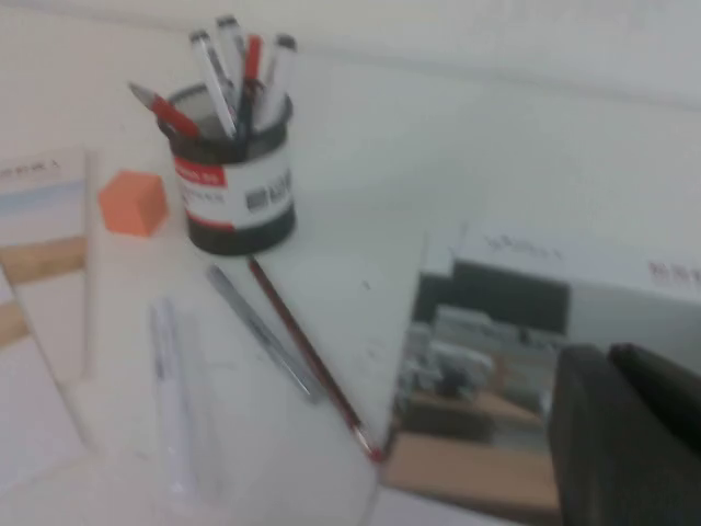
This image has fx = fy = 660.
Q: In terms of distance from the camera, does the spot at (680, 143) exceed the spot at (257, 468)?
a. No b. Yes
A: b
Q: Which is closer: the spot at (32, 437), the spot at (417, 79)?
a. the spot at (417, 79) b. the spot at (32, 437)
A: b
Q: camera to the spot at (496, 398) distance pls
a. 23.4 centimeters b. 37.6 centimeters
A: b
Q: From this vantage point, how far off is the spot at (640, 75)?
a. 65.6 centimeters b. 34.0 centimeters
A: a
